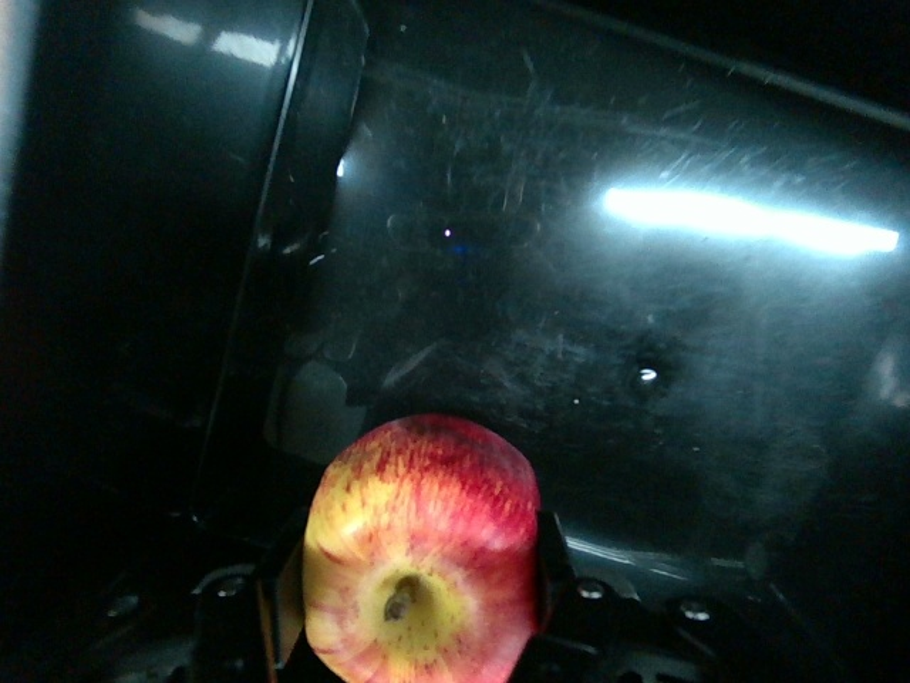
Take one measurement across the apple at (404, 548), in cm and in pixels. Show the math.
Physical size ~ 5.7 cm
Edge pixels: (303, 548), (535, 548)
Apparent size = 535 - 303 = 232 px
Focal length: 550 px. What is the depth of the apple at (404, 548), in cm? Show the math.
Depth = focal length * physical size / apparent size = 550 * 5.7 / 232 = 13.5 cm
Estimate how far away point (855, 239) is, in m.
0.187
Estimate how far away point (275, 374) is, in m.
0.198
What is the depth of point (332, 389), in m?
0.200
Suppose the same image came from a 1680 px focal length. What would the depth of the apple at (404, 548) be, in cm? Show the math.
Depth = focal length * physical size / apparent size = 1680 * 5.7 / 232 = 41.3 cm
